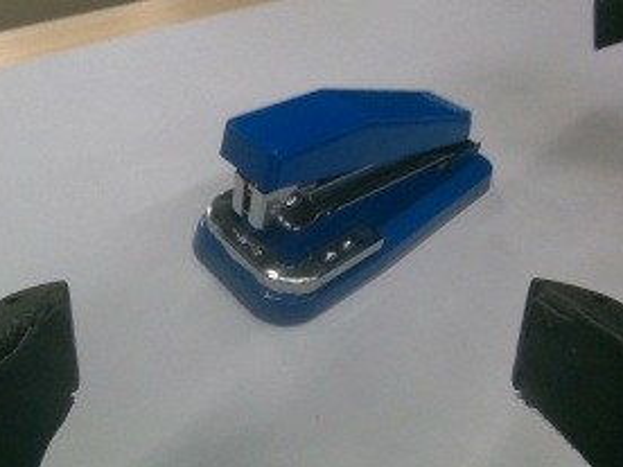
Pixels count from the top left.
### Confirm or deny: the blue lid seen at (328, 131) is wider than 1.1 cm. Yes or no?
Yes.

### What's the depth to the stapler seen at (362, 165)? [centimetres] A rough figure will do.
That's 16 cm.

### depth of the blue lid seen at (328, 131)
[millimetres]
The camera is 145 mm from the blue lid seen at (328, 131).

